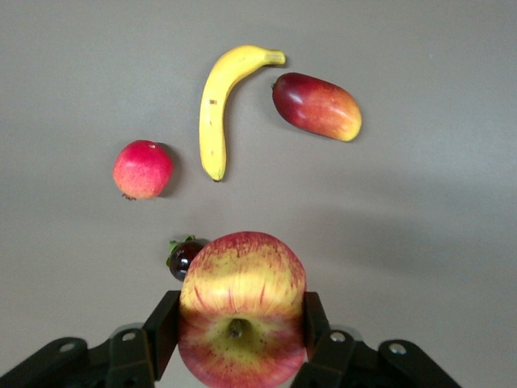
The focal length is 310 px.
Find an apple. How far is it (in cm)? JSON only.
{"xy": [241, 327], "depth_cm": 14.5}
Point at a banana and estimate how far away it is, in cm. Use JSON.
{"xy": [245, 60], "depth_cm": 40.0}
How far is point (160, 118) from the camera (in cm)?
45.2
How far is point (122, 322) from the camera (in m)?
0.517
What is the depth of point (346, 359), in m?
0.101
